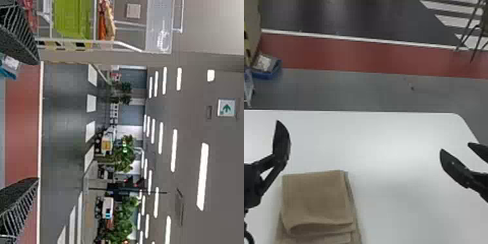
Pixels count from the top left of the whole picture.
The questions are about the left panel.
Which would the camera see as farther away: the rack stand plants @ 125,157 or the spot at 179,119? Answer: The rack stand plants @ 125,157
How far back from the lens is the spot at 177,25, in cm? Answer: 184.5 cm
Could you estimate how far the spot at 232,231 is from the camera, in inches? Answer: 120.7 in
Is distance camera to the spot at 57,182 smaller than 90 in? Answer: No
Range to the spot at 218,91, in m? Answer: 3.817 m
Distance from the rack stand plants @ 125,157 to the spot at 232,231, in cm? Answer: 690.6 cm
